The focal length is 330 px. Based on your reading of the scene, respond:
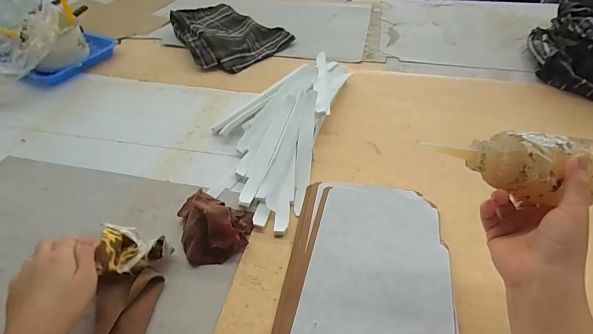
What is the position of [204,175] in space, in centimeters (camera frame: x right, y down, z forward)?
(-15.5, 1.4, 55.7)

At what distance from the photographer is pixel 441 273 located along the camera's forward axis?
410 mm

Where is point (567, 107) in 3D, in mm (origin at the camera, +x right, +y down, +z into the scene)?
(523, -115, 635)

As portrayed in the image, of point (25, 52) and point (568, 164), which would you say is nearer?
point (568, 164)

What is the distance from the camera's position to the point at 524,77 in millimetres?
713

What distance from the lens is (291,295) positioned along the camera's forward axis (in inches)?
15.91

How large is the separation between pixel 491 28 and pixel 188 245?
909 millimetres

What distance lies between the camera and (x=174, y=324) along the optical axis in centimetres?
38.5

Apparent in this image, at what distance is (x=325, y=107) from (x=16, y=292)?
49.4 centimetres

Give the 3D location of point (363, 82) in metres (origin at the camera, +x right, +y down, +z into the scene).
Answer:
(0.145, -0.183, 0.713)

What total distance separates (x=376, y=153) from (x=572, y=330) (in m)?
0.369

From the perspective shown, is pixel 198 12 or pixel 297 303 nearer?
pixel 297 303

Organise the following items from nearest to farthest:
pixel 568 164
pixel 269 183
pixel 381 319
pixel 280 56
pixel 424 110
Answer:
pixel 568 164
pixel 381 319
pixel 269 183
pixel 424 110
pixel 280 56

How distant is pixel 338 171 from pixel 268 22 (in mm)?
576

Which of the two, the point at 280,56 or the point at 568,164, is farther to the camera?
the point at 280,56

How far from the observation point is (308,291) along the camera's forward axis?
1.329 feet

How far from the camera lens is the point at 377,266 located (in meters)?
0.423

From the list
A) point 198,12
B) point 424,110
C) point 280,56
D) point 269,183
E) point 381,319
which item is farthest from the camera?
point 198,12

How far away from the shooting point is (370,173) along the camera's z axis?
553 mm

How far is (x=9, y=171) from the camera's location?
531 mm

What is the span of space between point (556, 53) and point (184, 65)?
81.3cm

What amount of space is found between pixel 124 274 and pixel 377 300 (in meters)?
0.302

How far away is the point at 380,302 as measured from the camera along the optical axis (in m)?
0.391
